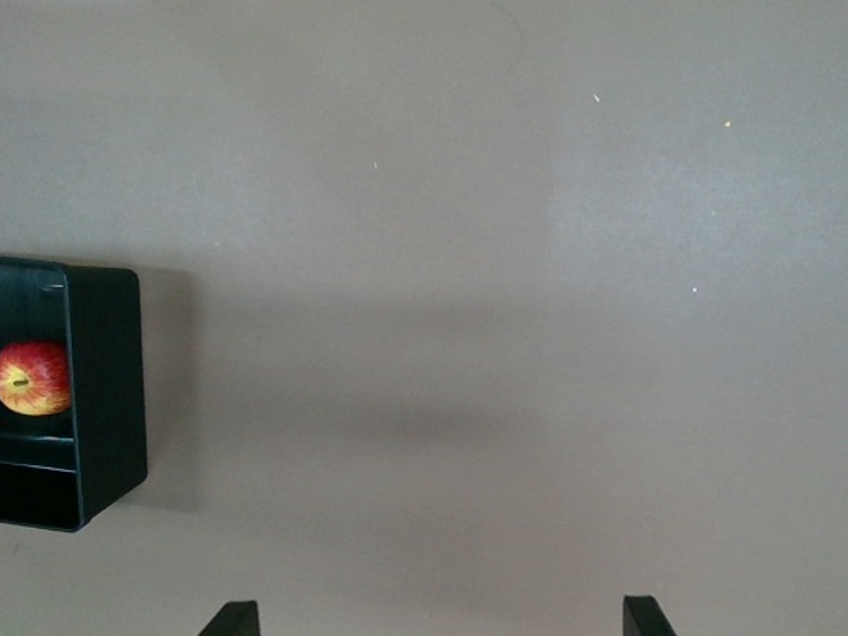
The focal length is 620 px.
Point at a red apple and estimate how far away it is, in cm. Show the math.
Pixel: (27, 370)
Endpoints: (31, 341), (31, 415)
Size in the image = 415 - 341 = 74 px
Physical size ~ 6.9 cm
Distance from the camera = focal length * physical size / size in the image = 620 * 6.9 / 74 = 57.8 cm
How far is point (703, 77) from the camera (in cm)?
49.5
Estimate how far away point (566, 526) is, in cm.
59.0
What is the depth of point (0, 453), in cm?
66.0
